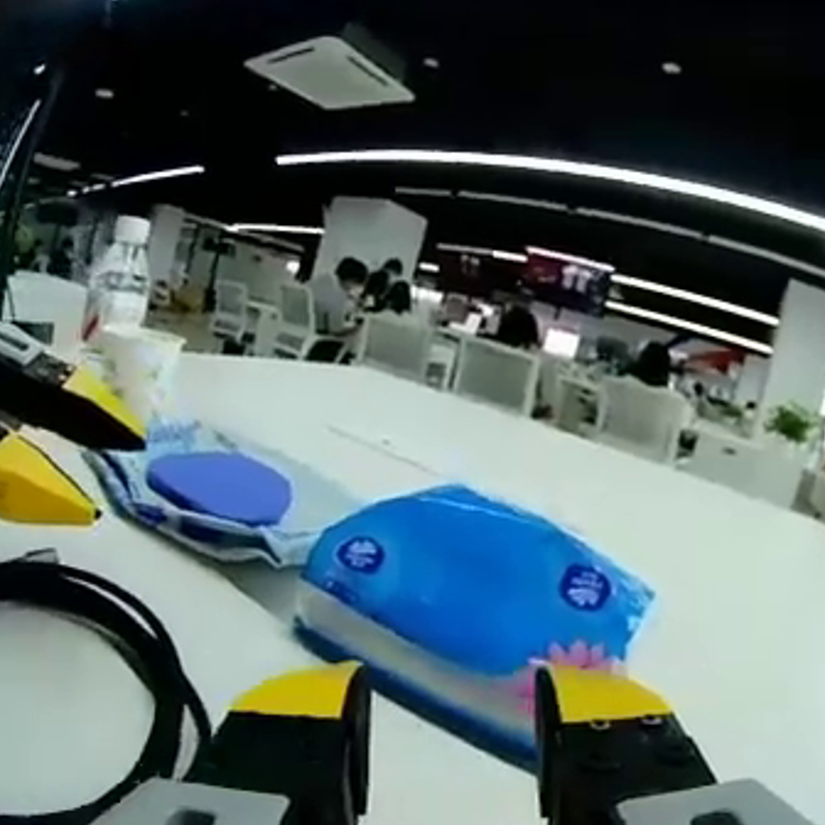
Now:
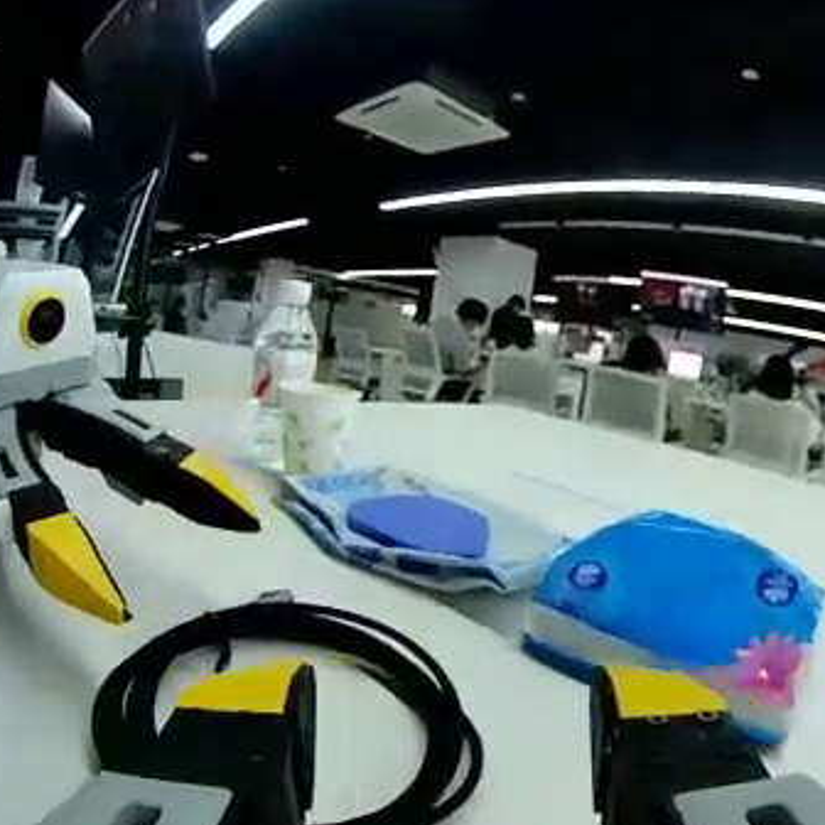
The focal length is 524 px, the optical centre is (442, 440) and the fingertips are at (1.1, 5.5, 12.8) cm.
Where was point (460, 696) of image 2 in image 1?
[186, 674]
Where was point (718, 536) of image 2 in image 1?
[520, 520]
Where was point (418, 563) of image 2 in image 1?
[201, 528]
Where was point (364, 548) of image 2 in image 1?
[149, 507]
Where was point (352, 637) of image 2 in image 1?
[100, 605]
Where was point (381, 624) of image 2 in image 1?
[127, 593]
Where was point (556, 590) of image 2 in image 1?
[326, 568]
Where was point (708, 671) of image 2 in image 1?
[499, 678]
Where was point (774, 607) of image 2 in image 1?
[581, 611]
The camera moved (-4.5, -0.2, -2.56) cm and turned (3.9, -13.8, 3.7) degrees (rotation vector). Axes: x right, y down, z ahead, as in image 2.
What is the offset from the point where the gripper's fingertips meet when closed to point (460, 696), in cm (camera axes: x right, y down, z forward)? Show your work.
In image 1: (186, 674)
Lens distortion: too large to triangulate
Depth ~ 19.2 cm
Right of the camera ~ 0.7 cm
Down from the camera ~ 10.3 cm
Offset = (right, down, depth) - fingertips = (0.7, 10.3, 19.2) - (1.1, 5.5, 12.8) = (-0.4, 4.8, 6.4) cm
Is that point where the fingertips would close? no
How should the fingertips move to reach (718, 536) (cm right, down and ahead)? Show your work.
In image 1: (520, 520)
Lens distortion: too large to triangulate
Depth ~ 20.8 cm
Right of the camera ~ 12.3 cm
Down from the camera ~ 4.3 cm
Offset = (right, down, depth) - fingertips = (12.3, 4.3, 20.8) - (1.1, 5.5, 12.8) = (11.2, -1.2, 8.0) cm
Is that point where the fingertips would close? no
